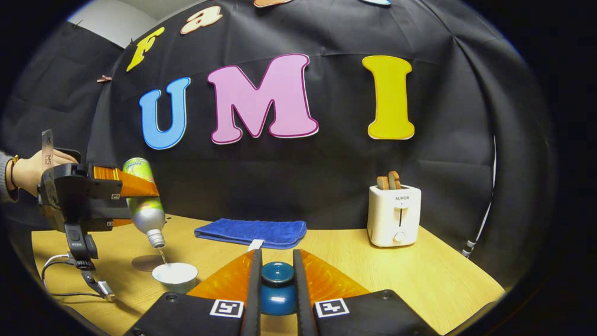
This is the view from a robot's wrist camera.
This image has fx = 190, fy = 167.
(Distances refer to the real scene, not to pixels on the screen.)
Now find how far point column 264, row 109 is from point column 133, row 232.
=> 71.6 centimetres
Now find how far point column 440, row 165 is from point column 192, row 100.
=> 95.3 centimetres
Now find how far point column 211, row 221 is from point column 211, row 199.
=> 12.1 centimetres
Of point column 211, row 221 and point column 440, row 165, is the latter farther from the camera? Answer yes or no.
=> No
Tell me the distance from the viewpoint to point column 211, row 199.
=> 69.2 centimetres
depth from camera for point column 264, row 109
=> 59.1 centimetres
